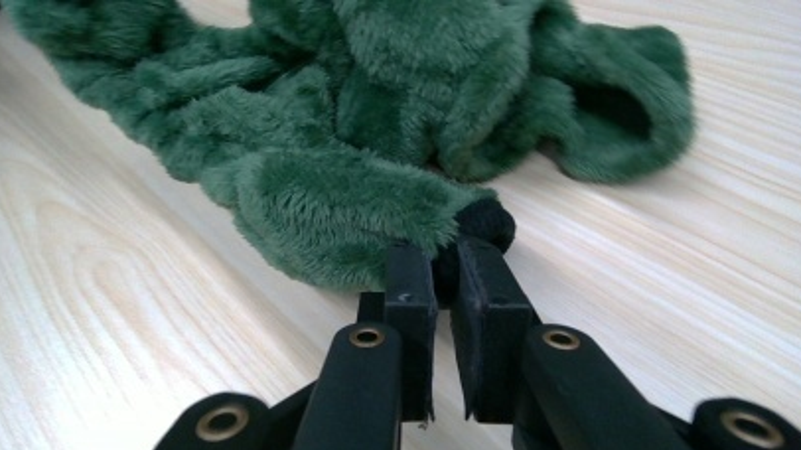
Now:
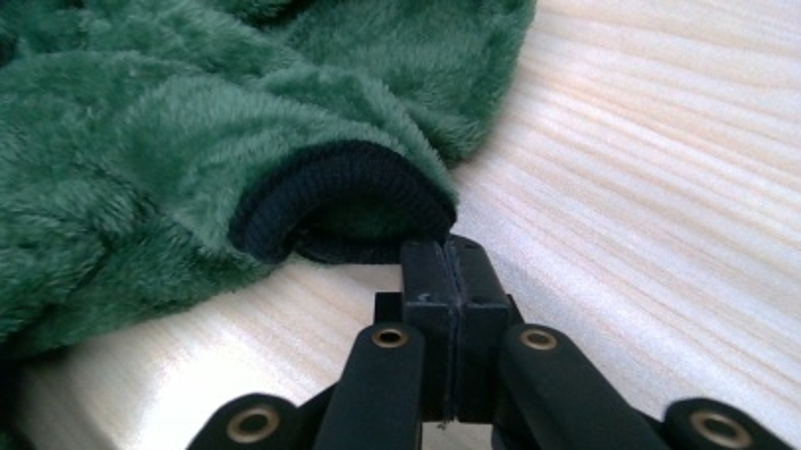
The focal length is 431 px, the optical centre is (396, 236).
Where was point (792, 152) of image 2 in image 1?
[751, 77]
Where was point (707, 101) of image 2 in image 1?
[699, 52]
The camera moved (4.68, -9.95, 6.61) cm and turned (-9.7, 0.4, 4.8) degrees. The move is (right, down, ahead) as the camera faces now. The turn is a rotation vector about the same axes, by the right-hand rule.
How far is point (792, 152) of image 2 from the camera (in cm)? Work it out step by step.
Same point in image 1: (751, 77)
Lens distortion: small
Without the rotation = (751, 77) rotated by (9.7, -0.4, -4.8) degrees = (758, -44)
Disparity in y = -44 − 152 = -196 px
Pixels from centre = -44 − 236 = -280 px
Depth = (focal length × move down − pixels from centre × move ahead) ÷ disparity = (431 × (-9.95) − (-280) × 6.61) ÷ (-196) = (-4288.45 − (-1850.8)) ÷ (-196) = -2437.65 ÷ (-196) = 12.4 cm
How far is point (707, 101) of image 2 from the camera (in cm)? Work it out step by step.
Same point in image 1: (699, 52)
Lens distortion: small
Without the rotation = (699, 52) rotated by (9.7, -0.4, -4.8) degrees = (703, -69)
Disparity in y = -69 − 101 = -170 px
Pixels from centre = -69 − 236 = -305 px
Depth = (focal length × move down − pixels from centre × move ahead) ÷ disparity = (431 × (-9.95) − (-305) × 6.61) ÷ (-170) = (-4288.45 − (-2016.05)) ÷ (-170) = -2272.4 ÷ (-170) = 13.4 cm
